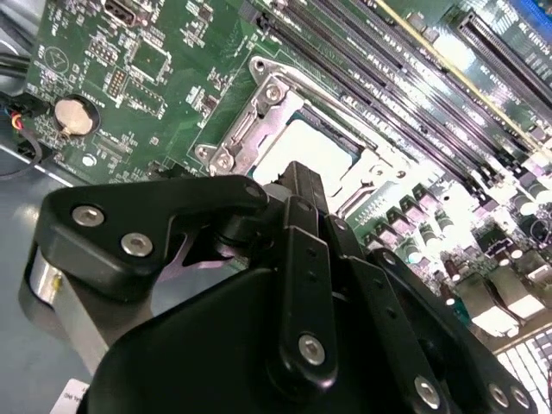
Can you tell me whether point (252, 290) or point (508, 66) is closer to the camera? point (252, 290)
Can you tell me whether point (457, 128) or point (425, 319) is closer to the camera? point (425, 319)
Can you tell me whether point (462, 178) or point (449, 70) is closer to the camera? point (449, 70)
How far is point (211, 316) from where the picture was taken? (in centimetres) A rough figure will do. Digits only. 7
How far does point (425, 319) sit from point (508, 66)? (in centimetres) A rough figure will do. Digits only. 12
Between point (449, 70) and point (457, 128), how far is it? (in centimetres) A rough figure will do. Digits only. 3
